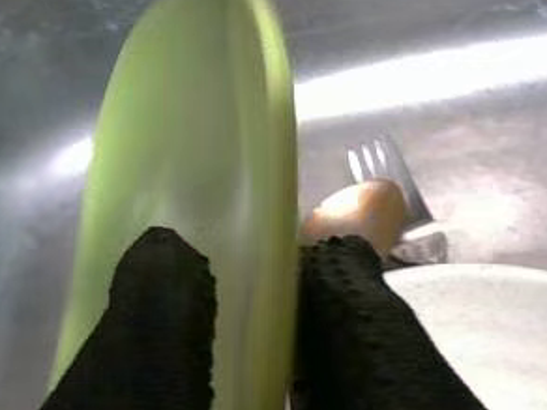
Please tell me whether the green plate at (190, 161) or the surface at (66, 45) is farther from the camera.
The surface at (66, 45).
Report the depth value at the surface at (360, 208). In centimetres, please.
Approximately 32.1 cm.
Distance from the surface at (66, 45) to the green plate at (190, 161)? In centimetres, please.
Approximately 17.7 cm.
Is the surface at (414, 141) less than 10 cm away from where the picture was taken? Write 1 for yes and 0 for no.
0
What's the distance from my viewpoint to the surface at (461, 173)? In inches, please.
Approximately 13.2 in.
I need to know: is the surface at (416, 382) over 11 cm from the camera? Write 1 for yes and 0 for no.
0
